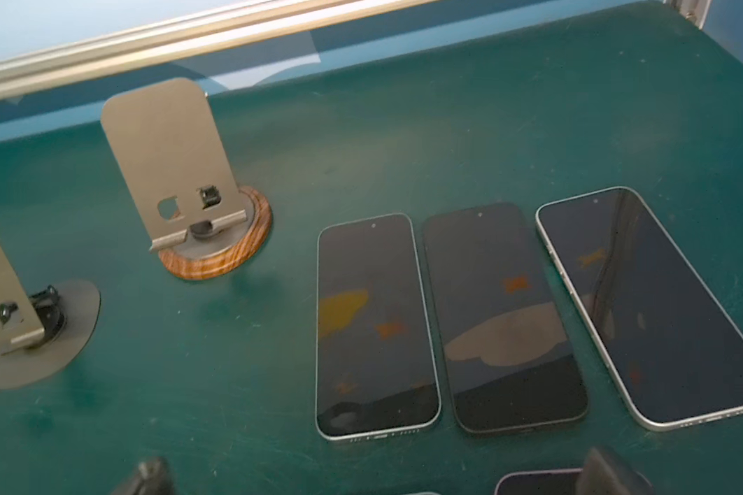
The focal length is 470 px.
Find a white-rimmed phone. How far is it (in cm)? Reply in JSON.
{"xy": [688, 370], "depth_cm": 24.6}
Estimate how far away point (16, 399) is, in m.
0.313
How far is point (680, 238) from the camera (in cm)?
30.7
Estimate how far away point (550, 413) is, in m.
0.245
